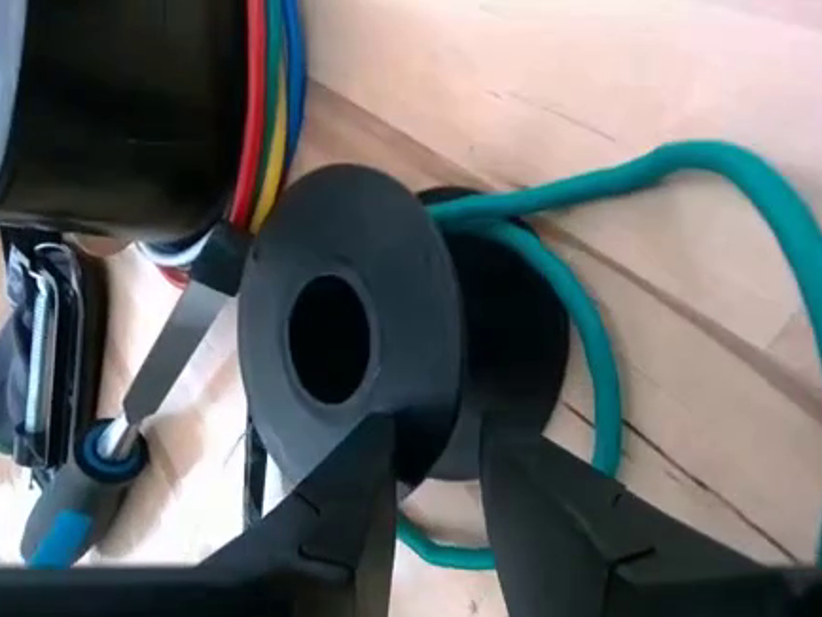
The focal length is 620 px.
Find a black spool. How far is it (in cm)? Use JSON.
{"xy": [370, 290], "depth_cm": 11.1}
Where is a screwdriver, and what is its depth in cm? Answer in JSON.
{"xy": [71, 521], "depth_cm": 28.0}
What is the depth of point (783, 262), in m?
0.092
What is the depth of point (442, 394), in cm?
9.9
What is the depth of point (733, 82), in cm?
9.7
